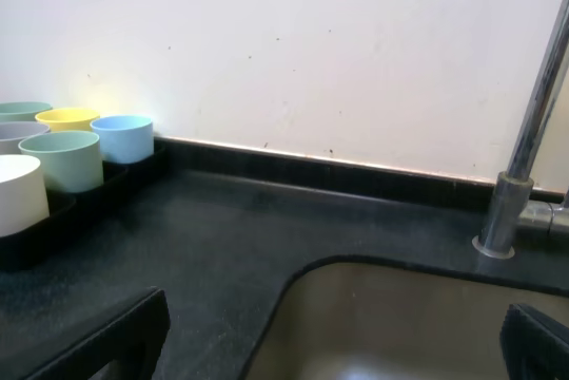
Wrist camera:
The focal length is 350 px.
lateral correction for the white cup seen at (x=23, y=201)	left
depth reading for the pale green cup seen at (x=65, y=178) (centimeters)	39.1
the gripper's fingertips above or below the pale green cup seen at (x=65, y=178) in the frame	below
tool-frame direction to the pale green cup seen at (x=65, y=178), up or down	down
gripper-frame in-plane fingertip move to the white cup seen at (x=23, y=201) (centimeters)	left: 30.2; down: 8.6
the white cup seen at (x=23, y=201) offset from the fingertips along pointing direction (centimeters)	21.0
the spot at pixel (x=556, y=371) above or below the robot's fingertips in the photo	below
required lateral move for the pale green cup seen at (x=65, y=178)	left
